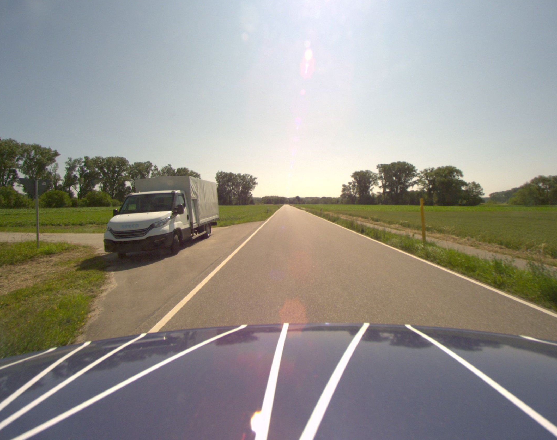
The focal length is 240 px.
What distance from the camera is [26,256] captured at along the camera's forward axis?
8.24m

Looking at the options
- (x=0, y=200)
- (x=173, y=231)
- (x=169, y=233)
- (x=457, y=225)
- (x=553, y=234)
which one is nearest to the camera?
(x=169, y=233)

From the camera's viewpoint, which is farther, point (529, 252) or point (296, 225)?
point (296, 225)

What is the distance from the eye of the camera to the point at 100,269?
7.06 metres

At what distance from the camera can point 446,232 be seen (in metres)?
13.9

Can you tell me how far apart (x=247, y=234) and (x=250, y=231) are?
1451 millimetres

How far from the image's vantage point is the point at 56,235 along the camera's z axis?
16.2 metres

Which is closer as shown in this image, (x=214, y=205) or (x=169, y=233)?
(x=169, y=233)

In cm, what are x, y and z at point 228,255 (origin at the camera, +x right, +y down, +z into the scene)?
(-165, 114, 802)

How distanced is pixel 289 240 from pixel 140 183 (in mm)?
6388

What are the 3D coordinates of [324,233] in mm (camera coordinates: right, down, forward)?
(2518, 719, 13007)

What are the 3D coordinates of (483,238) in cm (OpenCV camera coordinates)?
(1064, 92, 1204)

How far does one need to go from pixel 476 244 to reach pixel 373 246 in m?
5.75

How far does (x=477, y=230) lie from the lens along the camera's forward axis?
1493 centimetres

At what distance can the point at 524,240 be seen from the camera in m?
10.6

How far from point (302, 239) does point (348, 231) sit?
471cm

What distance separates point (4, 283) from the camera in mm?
6280

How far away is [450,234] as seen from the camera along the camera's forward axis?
44.0 feet

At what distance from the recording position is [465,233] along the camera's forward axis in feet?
43.8

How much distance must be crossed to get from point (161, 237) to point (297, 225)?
11.2m

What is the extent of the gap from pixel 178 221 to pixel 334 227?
10.8 m

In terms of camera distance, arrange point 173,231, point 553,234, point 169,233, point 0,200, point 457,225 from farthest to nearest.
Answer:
point 0,200 → point 457,225 → point 553,234 → point 173,231 → point 169,233

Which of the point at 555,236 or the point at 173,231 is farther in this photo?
the point at 555,236
